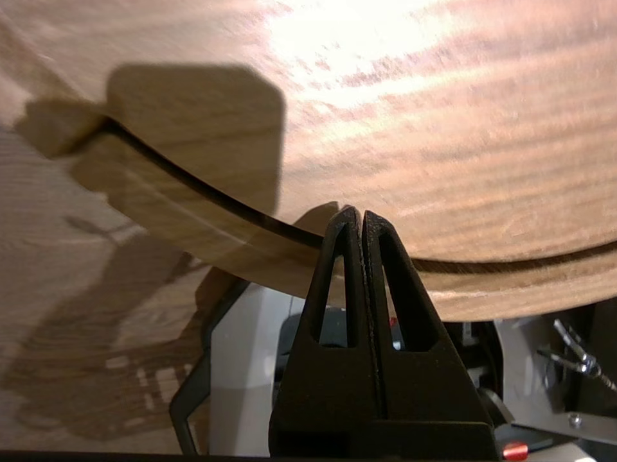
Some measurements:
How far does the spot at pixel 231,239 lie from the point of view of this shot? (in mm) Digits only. 133
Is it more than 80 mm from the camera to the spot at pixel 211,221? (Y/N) Y
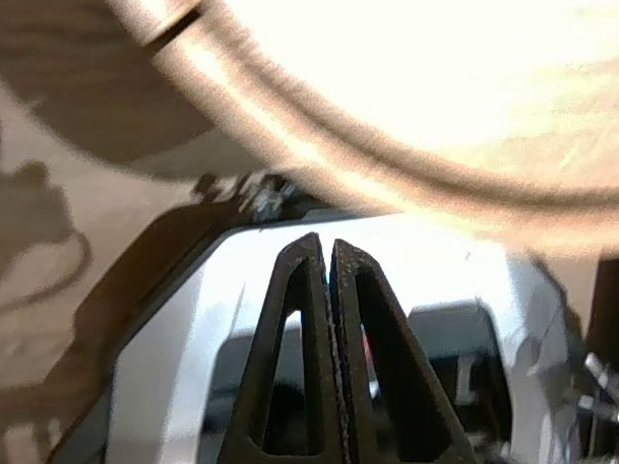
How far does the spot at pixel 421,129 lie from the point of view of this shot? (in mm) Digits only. 218
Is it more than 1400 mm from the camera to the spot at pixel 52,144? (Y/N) N
